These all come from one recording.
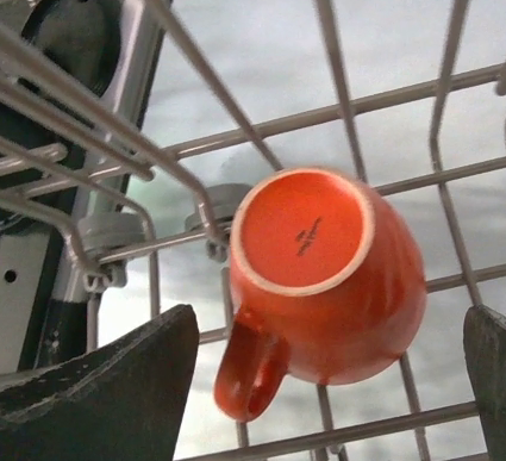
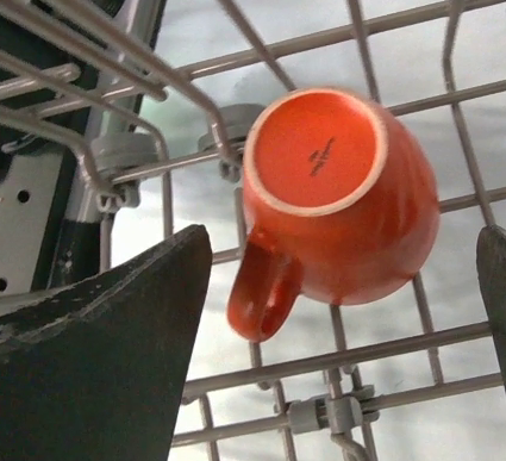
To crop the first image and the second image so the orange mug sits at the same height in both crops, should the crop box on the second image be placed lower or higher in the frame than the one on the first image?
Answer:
higher
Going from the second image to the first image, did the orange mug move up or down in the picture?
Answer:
down
